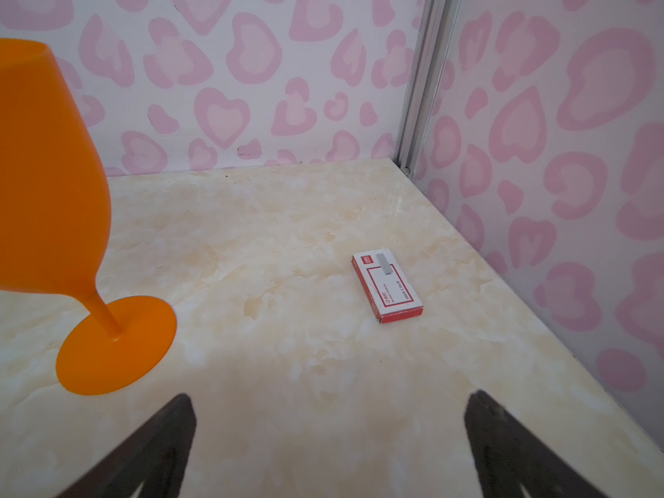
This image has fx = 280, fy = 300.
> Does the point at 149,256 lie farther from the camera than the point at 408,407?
yes
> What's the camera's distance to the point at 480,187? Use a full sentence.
The point at 480,187 has a depth from the camera of 37.4 centimetres.
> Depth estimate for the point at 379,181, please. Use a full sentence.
From the viewpoint of this photo, the point at 379,181 is 40.7 centimetres away.
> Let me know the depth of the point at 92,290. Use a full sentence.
The range from the camera to the point at 92,290 is 16.4 centimetres.
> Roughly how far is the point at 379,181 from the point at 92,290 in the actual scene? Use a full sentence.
distance from the point at 379,181 to the point at 92,290 is roughly 34.3 centimetres
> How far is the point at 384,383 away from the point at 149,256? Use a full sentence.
The Euclidean distance from the point at 384,383 to the point at 149,256 measures 24.0 centimetres.
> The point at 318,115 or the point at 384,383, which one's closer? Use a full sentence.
Between the point at 384,383 and the point at 318,115, the one that comes first in depth is the point at 384,383.
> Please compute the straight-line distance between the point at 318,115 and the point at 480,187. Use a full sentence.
From the point at 318,115 to the point at 480,187 it is 25.2 centimetres.
